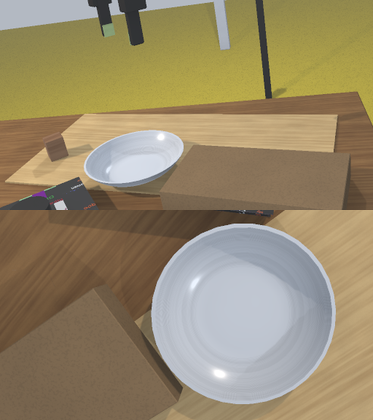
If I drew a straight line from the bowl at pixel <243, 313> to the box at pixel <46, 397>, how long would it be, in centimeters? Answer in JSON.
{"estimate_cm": 18.4}
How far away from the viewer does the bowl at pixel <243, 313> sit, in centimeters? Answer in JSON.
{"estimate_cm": 31.7}
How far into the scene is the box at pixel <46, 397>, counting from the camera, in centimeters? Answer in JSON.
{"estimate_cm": 32.2}
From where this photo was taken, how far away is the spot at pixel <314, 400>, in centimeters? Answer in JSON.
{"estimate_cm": 32.7}
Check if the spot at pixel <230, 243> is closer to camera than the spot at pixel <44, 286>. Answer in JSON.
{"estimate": true}
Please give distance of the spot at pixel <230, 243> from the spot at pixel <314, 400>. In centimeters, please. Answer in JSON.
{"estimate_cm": 16.6}
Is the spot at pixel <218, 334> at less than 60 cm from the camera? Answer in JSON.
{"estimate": true}
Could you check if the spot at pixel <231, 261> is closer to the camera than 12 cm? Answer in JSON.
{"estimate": false}
